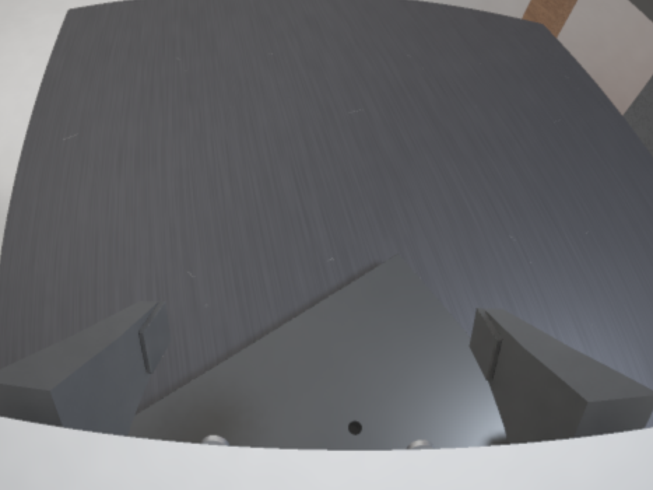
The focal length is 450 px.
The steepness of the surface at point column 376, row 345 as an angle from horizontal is 0°.
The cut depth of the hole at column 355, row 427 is 9 mm.
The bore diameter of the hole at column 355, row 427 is 7 mm.
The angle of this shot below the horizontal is 55°.
